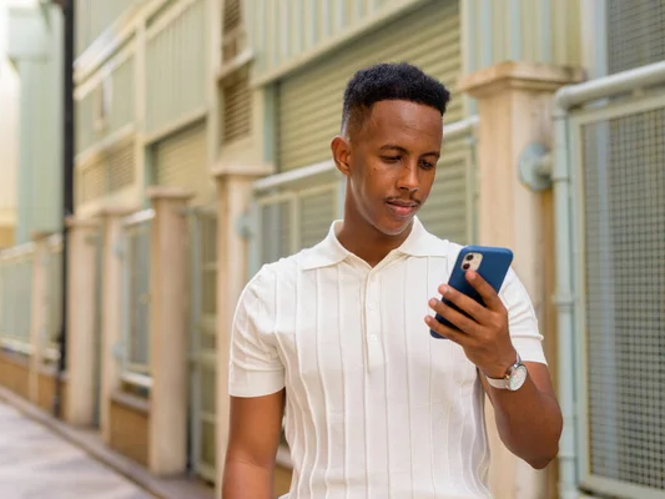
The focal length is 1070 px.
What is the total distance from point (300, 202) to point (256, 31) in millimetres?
3342

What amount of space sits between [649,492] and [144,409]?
6.87 metres

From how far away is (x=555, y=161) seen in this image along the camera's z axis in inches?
164

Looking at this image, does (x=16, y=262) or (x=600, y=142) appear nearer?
(x=600, y=142)

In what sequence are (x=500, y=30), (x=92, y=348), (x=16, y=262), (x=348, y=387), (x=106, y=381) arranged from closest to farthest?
(x=348, y=387)
(x=500, y=30)
(x=106, y=381)
(x=92, y=348)
(x=16, y=262)

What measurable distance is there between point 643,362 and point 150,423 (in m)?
6.49

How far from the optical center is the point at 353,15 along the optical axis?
25.9 feet

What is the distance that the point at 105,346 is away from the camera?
457 inches

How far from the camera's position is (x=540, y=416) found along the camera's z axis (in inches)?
73.8

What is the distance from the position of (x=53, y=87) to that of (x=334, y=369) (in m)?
21.5

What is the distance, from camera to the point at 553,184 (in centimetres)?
427

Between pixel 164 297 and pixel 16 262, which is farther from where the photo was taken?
pixel 16 262

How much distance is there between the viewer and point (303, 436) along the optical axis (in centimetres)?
203

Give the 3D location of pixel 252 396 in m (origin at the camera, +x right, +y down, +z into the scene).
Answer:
(-0.16, 0.29, 2.10)

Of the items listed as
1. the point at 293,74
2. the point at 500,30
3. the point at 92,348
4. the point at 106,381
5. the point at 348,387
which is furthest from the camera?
the point at 92,348

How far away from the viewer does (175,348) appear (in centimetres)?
944

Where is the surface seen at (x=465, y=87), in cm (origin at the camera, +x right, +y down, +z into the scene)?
(54, -66, 434)

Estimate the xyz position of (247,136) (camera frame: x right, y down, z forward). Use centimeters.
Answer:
(-81, -108, 1019)

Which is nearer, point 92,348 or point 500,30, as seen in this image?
point 500,30

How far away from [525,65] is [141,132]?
10100mm

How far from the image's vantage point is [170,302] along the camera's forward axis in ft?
30.9

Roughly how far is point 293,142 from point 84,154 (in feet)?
29.7

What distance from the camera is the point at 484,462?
2.03 m
